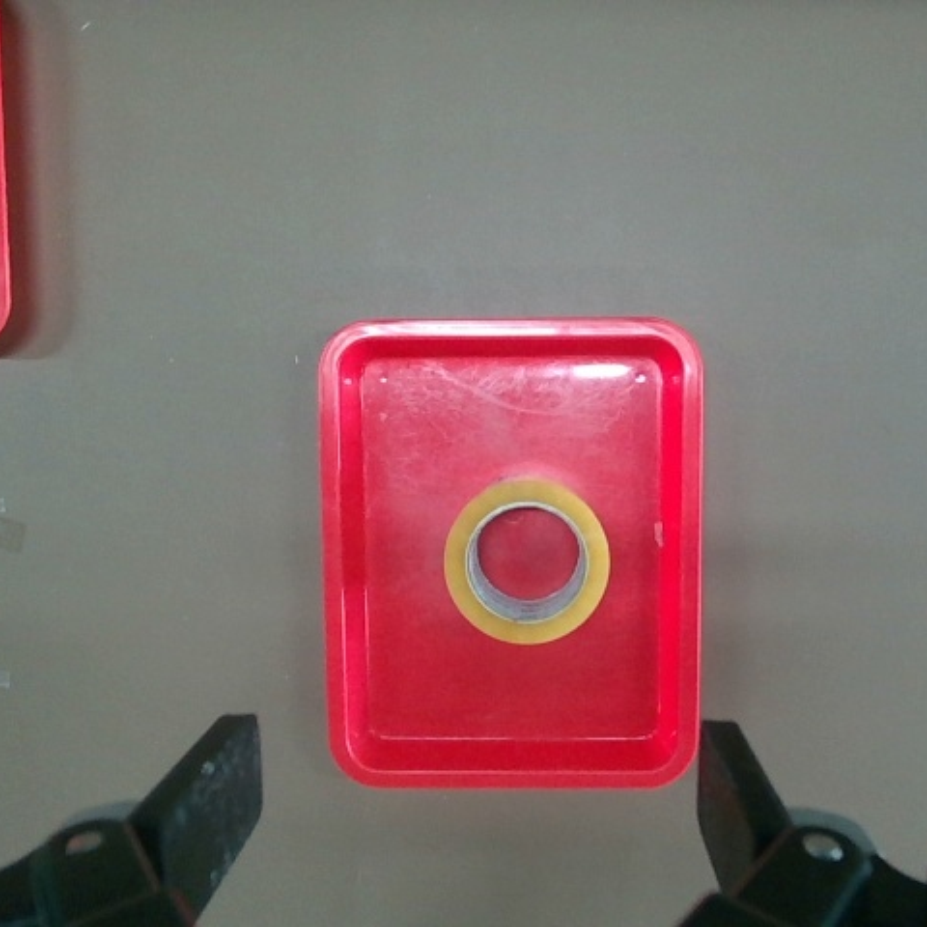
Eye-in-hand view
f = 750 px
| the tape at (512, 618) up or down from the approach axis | down |
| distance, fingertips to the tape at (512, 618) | 34.7 cm |
